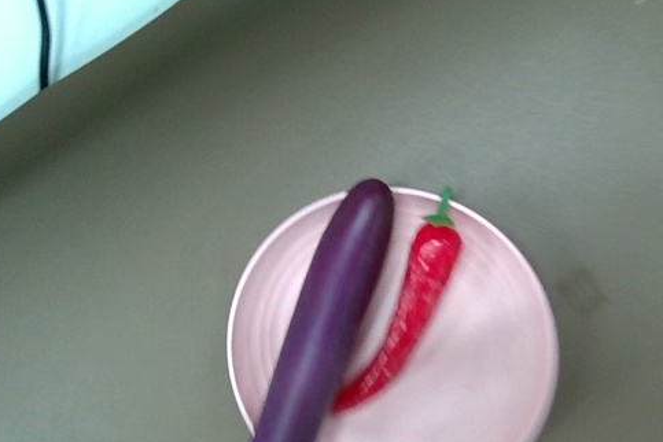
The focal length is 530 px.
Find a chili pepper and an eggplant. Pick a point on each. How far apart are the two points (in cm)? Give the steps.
Chili pepper: at (411, 320), depth: about 31.4 cm
Eggplant: at (315, 369), depth: about 30.2 cm
Gap in the image plane: about 6.1 cm
Depth gap = 31.4 - 30.2 = 1.2 cm
Distance = sqrt(gap in the image plane^2 + depth gap^2) = sqrt(6.1^2 + 1.2^2) = 6.2 cm
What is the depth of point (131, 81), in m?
0.345
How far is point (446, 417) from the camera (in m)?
0.339
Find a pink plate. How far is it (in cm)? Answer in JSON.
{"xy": [481, 396], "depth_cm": 33.4}
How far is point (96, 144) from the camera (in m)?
0.352
